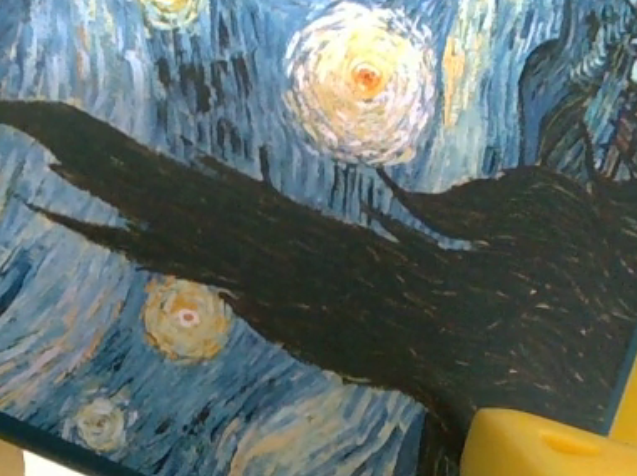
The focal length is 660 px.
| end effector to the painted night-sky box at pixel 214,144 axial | 8 millimetres. |
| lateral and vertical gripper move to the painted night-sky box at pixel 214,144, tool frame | 4 millimetres left, 43 millimetres up. |
